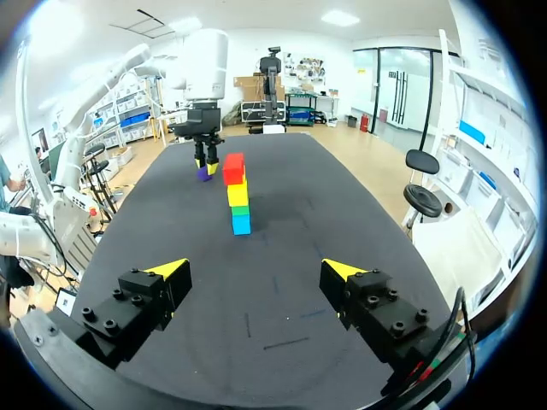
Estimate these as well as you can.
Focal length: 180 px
In the depth comparison of the purple cube located at 203,173 and point 336,128, the closer one is the purple cube located at 203,173.
Depth-wise, of point 320,141 and point 185,228, the nearer is point 185,228.
In camera coordinates, point 258,54 has a depth of 3.2 metres.
The camera sees point 142,156 at a depth of 2.8 metres.
Point 391,213 is more remote from the camera than point 297,158 by 0.9 metres.
